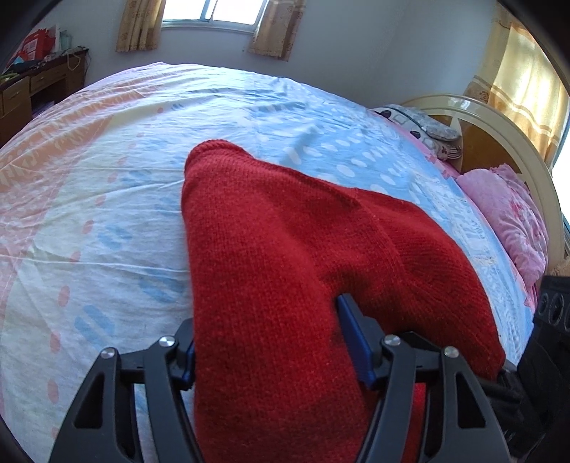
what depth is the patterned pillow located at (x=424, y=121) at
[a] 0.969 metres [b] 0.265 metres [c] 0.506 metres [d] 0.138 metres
a
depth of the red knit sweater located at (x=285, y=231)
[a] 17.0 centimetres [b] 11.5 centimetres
b
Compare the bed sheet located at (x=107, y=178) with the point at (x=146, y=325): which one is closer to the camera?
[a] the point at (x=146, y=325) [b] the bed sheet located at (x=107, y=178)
a
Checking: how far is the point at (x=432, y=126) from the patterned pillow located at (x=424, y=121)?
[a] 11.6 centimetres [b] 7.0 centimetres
b
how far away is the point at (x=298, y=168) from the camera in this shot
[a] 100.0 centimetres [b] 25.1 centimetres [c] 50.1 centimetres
b
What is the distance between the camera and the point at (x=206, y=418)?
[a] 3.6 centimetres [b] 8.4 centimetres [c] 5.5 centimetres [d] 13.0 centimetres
c
